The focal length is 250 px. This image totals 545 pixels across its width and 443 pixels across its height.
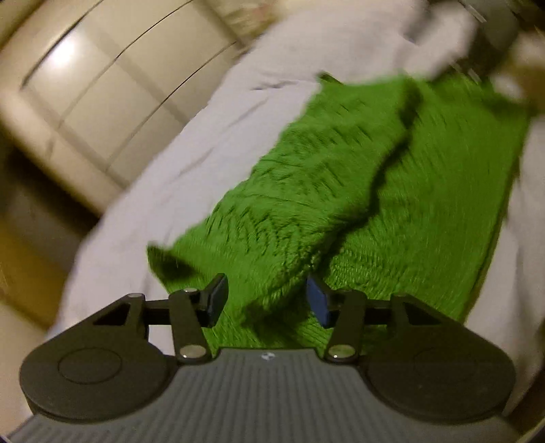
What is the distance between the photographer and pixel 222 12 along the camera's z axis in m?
1.630

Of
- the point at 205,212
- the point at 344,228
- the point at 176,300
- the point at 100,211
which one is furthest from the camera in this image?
the point at 100,211

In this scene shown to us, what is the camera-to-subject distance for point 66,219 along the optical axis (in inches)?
96.89

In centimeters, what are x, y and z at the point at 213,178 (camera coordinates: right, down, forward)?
(-11.5, -8.2, 49.2)

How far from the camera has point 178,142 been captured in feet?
3.156

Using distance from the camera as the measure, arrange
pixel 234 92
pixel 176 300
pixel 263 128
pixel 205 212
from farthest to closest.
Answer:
pixel 234 92
pixel 263 128
pixel 205 212
pixel 176 300

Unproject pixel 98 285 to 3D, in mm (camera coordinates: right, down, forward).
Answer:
(-456, 175, 544)

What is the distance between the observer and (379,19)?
45.2 cm

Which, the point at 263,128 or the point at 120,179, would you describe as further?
the point at 120,179

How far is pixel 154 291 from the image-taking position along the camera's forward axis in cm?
33.9

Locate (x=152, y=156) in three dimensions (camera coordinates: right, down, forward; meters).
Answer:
(-1.011, -0.532, 1.959)

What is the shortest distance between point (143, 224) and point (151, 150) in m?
1.647

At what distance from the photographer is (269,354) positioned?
0.061 metres

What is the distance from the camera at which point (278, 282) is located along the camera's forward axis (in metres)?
0.157

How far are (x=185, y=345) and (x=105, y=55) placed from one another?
235.0cm

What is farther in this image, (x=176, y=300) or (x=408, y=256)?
(x=408, y=256)

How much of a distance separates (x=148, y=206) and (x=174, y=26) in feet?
6.310

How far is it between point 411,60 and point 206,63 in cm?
207.0

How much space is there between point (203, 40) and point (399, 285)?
237.9cm

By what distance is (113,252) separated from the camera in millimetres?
608

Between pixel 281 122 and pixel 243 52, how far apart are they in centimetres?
189.1

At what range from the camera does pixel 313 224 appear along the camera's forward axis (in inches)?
6.83

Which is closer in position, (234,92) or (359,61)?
(359,61)
